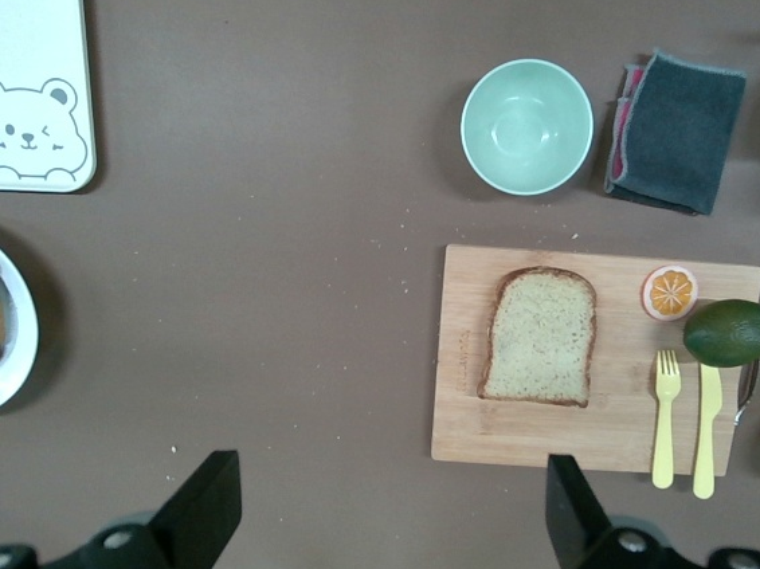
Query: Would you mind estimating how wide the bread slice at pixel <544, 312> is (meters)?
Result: Close to 0.109 meters.
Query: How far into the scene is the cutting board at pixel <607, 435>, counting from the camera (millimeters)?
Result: Approximately 567 millimeters.
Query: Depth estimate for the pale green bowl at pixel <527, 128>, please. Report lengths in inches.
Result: Looks like 20.0 inches.
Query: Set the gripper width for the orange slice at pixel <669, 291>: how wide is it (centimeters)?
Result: roughly 5.7 centimeters
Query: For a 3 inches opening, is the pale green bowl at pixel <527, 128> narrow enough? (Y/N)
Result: N
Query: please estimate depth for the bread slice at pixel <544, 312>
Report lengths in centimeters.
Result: It's 52.5 centimeters away.
